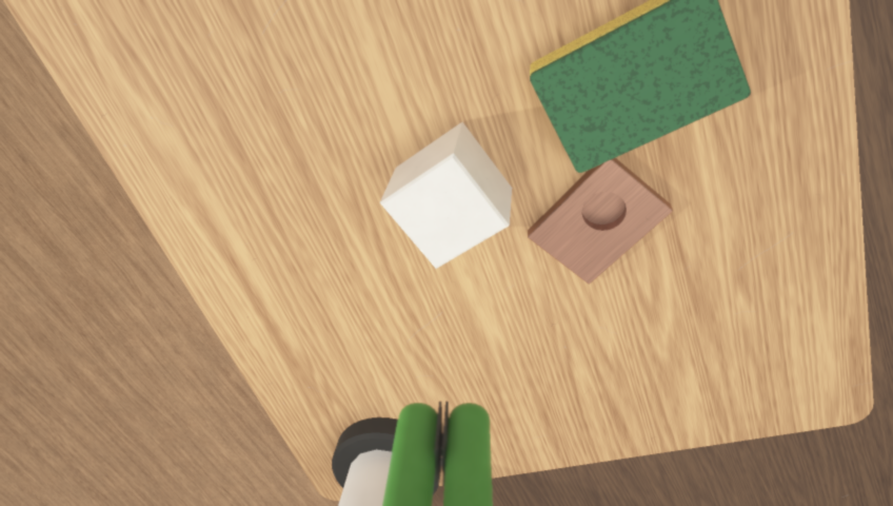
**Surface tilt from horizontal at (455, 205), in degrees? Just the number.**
0

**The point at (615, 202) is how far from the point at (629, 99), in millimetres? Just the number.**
78

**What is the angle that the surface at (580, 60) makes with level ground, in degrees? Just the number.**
0

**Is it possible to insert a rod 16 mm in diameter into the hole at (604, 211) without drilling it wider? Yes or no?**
Yes

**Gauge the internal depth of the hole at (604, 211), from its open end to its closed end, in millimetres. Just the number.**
8

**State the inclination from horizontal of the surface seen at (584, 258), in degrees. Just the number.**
0

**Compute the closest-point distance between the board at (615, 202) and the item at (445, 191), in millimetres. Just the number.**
28

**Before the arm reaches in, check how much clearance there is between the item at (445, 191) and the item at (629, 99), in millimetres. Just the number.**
43

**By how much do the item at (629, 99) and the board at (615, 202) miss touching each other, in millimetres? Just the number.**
5

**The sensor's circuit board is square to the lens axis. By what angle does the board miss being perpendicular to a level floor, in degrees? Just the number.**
59

